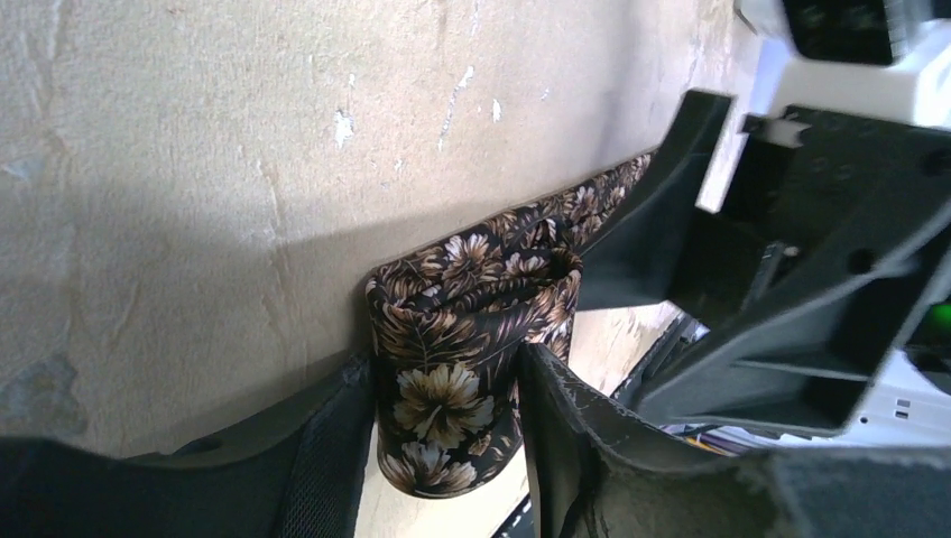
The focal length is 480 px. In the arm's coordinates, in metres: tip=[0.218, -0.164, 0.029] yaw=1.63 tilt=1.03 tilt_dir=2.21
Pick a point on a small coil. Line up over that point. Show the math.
Small coil: pixel (449, 392)
Spot straight below the gripper: (457, 355)
Offset right in the picture ≈ -0.013 m
Offset up in the picture ≈ -0.002 m
Picture right, in the arm's axes = (cos(yaw), sin(yaw)) = (cos(1.63), sin(1.63)) = (-0.059, 0.998)
Picture up, in the arm's axes = (-sin(yaw), cos(yaw)) = (-0.998, -0.059)
Move = offset right × picture right + offset up × picture up = -0.013 × (-0.059, 0.998) + (-0.002) × (-0.998, -0.059) = (0.003, -0.013) m
Goal = tip + move = (0.218, -0.164) + (0.003, -0.013) = (0.221, -0.177) m
Distance to move = √(0.003² + (-0.013)²) = 0.013 m
Already lined up (within 0.02 m)? 0.013 < 0.02, so yes
